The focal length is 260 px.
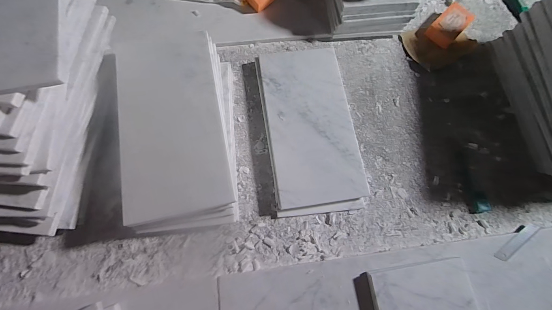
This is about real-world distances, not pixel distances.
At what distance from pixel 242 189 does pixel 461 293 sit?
381 millimetres

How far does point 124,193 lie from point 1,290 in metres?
0.26

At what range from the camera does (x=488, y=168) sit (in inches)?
18.44

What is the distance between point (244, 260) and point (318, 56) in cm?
40.0

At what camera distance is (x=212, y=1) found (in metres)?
0.58

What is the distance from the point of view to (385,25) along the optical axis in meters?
0.54

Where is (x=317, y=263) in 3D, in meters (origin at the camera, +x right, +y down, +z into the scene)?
(0.068, 0.176, 0.414)

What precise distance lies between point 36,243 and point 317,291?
0.45m

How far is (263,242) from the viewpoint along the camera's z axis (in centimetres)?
42.9

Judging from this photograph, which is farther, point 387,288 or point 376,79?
point 376,79

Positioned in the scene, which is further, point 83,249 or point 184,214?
point 83,249

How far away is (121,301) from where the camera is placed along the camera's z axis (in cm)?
40.4

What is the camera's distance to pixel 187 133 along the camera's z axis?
0.40m

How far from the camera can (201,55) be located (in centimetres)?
43.4

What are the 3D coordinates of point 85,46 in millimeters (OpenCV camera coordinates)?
(-293, -167, 426)

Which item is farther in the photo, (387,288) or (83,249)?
(83,249)

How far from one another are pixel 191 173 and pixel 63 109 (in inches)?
7.97

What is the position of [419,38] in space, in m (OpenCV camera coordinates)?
(0.315, -0.255, 0.565)

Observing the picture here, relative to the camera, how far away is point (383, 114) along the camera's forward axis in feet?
1.68

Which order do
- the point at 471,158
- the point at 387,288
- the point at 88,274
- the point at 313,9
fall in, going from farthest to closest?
the point at 313,9 > the point at 471,158 > the point at 88,274 > the point at 387,288

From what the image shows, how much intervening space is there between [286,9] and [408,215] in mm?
494

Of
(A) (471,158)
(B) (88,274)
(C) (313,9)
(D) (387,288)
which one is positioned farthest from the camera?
(C) (313,9)

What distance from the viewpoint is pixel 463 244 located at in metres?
0.42
